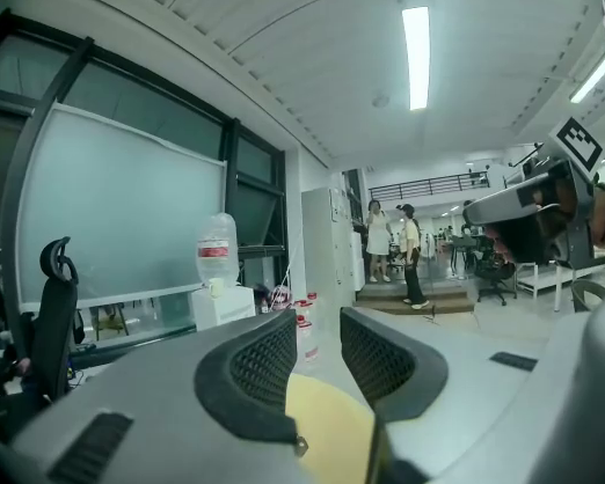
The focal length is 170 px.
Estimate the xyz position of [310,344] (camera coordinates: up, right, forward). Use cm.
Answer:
(-82.7, 5.2, 131.6)

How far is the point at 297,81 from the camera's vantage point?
144.4 cm

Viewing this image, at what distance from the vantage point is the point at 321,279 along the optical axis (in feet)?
6.95

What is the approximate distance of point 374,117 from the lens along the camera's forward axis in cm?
197.7

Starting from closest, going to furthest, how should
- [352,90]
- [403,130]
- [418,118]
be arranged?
[352,90], [418,118], [403,130]

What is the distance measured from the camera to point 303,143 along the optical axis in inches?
93.72

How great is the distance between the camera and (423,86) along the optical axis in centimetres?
103.2

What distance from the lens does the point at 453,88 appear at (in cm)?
116.9

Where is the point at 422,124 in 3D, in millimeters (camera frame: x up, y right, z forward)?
(1731, 1770, 1927)

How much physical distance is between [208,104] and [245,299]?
185.6 centimetres

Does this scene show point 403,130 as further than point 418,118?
Yes

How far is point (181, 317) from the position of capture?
1340mm

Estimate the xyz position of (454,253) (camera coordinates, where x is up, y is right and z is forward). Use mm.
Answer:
(-330, 3599, 3331)

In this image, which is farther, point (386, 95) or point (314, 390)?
point (386, 95)

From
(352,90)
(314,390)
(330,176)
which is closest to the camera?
(314,390)

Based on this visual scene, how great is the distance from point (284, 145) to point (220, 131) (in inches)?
36.76

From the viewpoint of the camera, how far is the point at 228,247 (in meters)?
1.03

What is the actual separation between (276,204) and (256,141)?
2.922ft

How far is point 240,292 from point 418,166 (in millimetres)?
8526

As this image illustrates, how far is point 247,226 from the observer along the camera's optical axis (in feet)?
6.85

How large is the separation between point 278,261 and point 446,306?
93.52 inches

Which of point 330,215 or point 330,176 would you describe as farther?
point 330,176

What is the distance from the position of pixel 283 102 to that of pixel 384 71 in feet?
3.98
